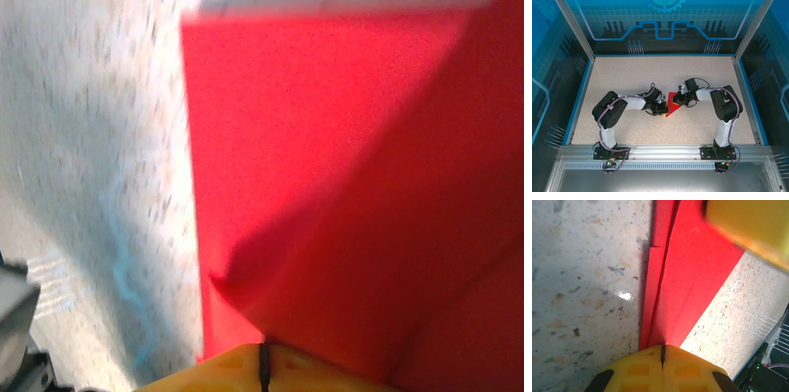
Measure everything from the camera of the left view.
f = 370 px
**I'm aiming for the sheet at (333, 158): left or right from here?
(1) right (2) left**
(1) right

**Robot, how far up or down in your own frame do you need to shift to line up with the sheet at (333, 158)?
(1) down 5.5 cm (2) up 5.5 cm**
(2) up 5.5 cm

